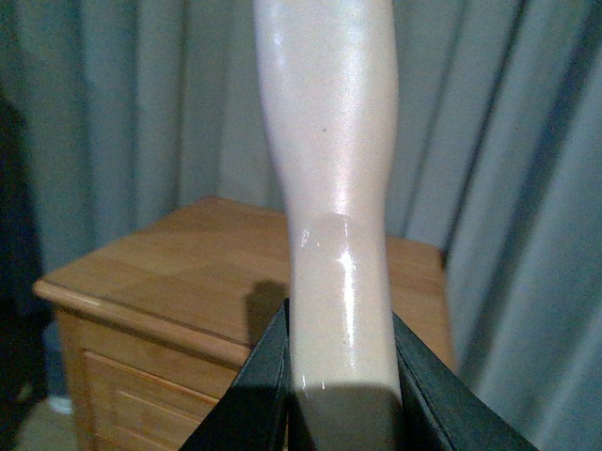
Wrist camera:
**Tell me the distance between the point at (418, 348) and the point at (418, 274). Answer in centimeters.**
Roughly 51.7 centimeters in a straight line.

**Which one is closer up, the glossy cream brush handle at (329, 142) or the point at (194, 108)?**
Going with the glossy cream brush handle at (329, 142).

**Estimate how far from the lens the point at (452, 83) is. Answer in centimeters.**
Approximately 61.1 centimeters.

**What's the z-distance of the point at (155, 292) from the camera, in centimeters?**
Depth: 44.7 centimeters.

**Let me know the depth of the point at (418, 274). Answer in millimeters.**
It's about 571 millimeters away.

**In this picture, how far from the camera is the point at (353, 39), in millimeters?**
About 91 millimeters.

